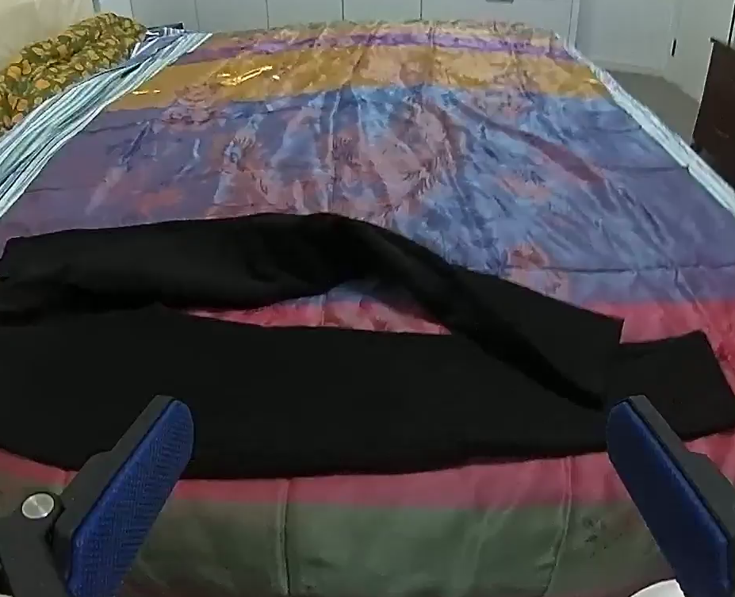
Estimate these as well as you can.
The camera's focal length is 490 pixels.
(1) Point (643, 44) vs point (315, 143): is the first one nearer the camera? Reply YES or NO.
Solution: NO
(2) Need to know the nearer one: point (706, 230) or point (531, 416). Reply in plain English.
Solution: Should be point (531, 416).
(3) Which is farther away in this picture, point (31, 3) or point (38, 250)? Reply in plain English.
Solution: Point (31, 3).
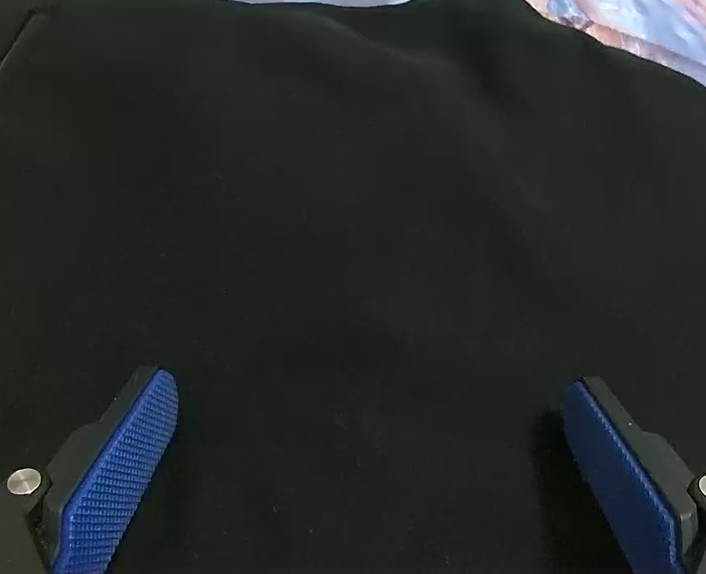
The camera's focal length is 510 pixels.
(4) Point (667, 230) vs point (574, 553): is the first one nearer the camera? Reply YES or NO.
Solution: NO
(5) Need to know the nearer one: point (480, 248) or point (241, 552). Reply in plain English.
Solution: Should be point (241, 552).
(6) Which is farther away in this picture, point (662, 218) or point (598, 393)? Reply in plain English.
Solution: Point (662, 218).
